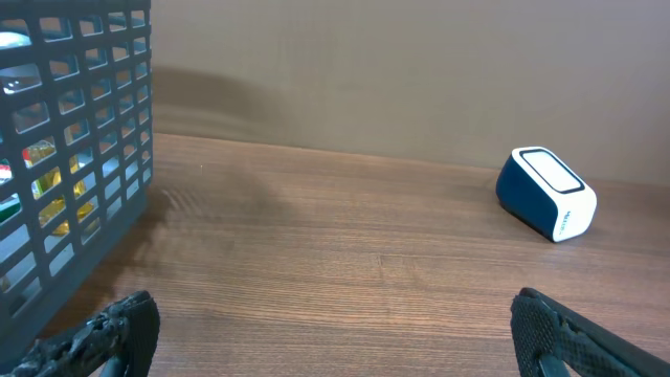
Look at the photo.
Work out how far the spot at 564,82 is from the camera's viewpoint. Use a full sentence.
The depth of the spot at 564,82 is 0.572 m.
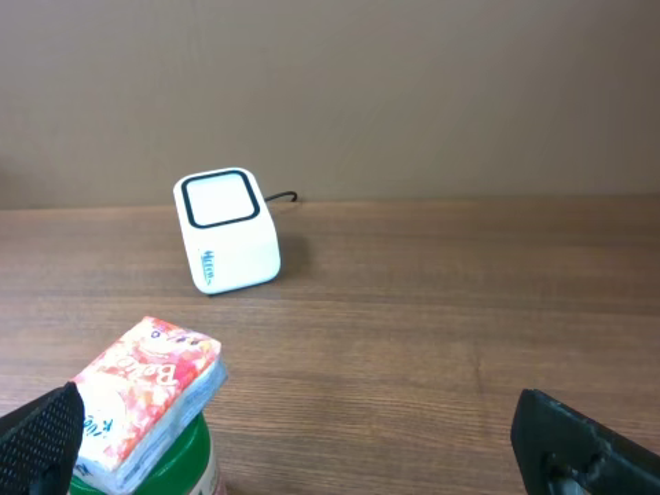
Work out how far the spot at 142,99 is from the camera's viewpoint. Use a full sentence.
The depth of the spot at 142,99 is 0.573 m.
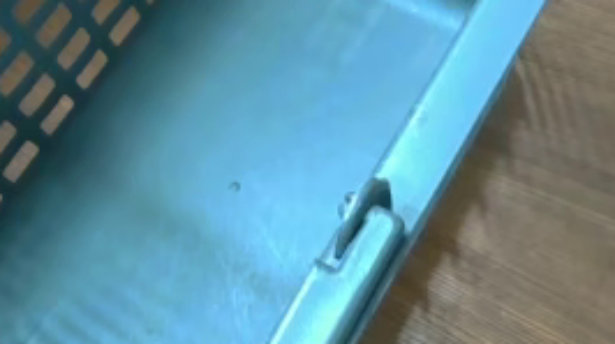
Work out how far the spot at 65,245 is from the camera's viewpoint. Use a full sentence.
The depth of the spot at 65,245 is 0.468 m.
